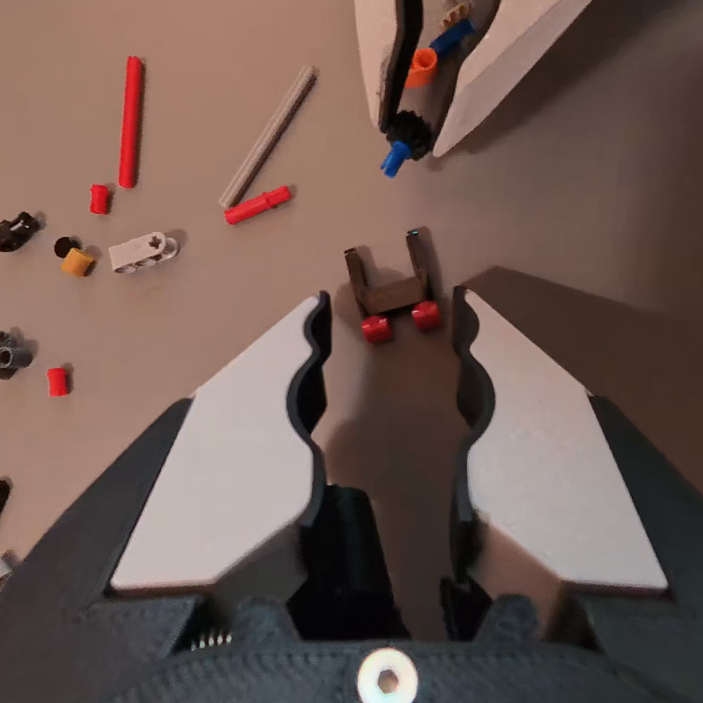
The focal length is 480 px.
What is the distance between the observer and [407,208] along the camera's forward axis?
157 millimetres

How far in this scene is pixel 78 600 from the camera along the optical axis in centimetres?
6.4

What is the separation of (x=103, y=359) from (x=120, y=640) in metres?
0.139

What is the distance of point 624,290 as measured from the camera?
14.0 cm

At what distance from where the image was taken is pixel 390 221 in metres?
0.159

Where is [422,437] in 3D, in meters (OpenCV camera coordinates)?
(0.024, 0.027, 0.152)

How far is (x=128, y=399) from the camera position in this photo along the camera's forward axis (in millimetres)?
177

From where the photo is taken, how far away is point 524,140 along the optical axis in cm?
15.0

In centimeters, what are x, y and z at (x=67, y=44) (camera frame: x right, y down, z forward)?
(-10.6, -11.7, 19.2)

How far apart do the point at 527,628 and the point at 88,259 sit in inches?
7.08

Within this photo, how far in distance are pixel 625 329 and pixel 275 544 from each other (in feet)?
0.400

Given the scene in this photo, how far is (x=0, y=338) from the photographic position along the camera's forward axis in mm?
186

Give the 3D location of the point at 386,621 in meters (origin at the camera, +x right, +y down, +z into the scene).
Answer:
(0.012, 0.084, 0.150)

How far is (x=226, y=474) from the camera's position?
0.079 metres

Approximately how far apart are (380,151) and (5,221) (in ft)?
0.455

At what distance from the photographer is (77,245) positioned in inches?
7.29
